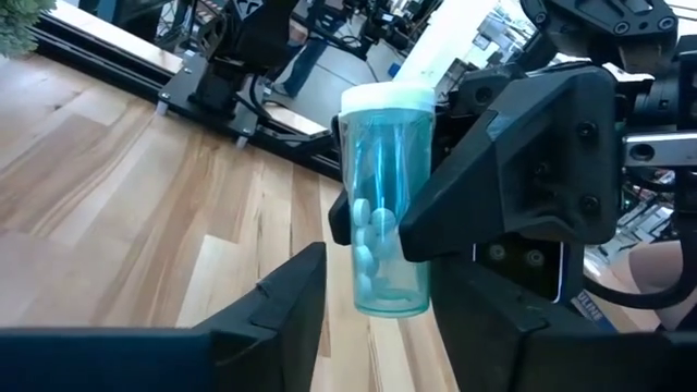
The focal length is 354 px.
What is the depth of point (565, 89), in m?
0.11
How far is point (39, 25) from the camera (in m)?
0.43
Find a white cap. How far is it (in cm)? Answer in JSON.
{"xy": [388, 98], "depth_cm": 10.0}
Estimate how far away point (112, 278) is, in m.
0.26
